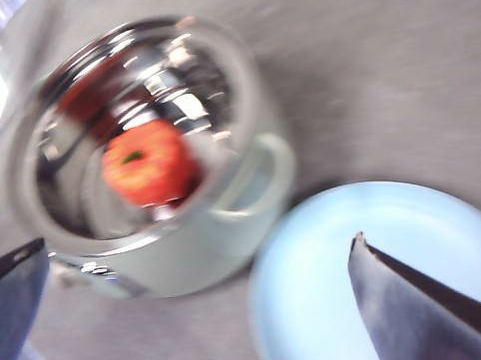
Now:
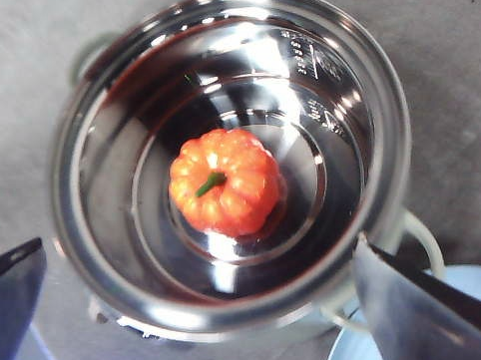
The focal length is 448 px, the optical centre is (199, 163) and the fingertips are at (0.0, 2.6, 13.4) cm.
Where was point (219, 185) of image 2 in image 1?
[140, 159]
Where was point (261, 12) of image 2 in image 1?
[154, 35]
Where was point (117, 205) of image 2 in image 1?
[75, 200]
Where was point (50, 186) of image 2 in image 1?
[11, 187]
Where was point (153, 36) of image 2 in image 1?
[81, 67]
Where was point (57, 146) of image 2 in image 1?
[17, 152]
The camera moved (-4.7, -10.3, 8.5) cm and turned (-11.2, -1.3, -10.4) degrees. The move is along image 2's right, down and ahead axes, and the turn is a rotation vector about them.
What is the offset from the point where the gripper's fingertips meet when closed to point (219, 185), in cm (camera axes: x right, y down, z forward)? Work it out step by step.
Same point in image 1: (140, 159)
Lens distortion: small
Corrected for the turn = (140, 159) rotated by (11.2, 1.3, 10.4) degrees = (159, 61)
Shift in y = 61 - 185 = -124 px
Pixels from centre = 61 - 163 = -102 px
Depth = (focal length * move down - pixels from centre * move ahead) / shift = (448 * (-10.3) - (-102) * 8.5) / (-124) = (-4614.4 - (-867)) / (-124) = -3747.4 / (-124) = 30.2 cm
Right of the camera = (x - centre x) * depth / focal length = (219 - 199) * 30.2 / 448 = 1.3 cm
Down from the camera = (y - centre y) * depth / focal length = (185 - 163) * 30.2 / 448 = 1.5 cm
Offset = (right, down, depth) - fingertips = (1.3, 1.5, 30.2) - (0.0, 2.6, 13.4) = (1.3, -1.1, 16.8) cm
Would the fingertips close on that exact spot? no
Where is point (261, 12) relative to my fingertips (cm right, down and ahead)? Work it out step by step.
Same point in image 1: (154, 35)
Lens distortion: small
Corrected for the turn = (154, 35) rotated by (11.2, 1.3, 10.4) degrees = (195, -72)
Shift in y = -72 - 12 = -84 px
Pixels from centre = -72 - 163 = -235 px
Depth = (focal length * move down - pixels from centre * move ahead) / shift = (448 * (-10.3) - (-235) * 8.5) / (-84) = (-4614.4 - (-1997.5)) / (-84) = -2616.9 / (-84) = 31.2 cm
Right of the camera = (x - centre x) * depth / focal length = (261 - 199) * 31.2 / 448 = 4.3 cm
Down from the camera = (y - centre y) * depth / focal length = (12 - 163) * 31.2 / 448 = -10.5 cm
Offset = (right, down, depth) - fingertips = (4.3, -10.5, 31.2) - (0.0, 2.6, 13.4) = (4.3, -13.1, 17.8) cm
Would the fingertips close on that exact spot? no
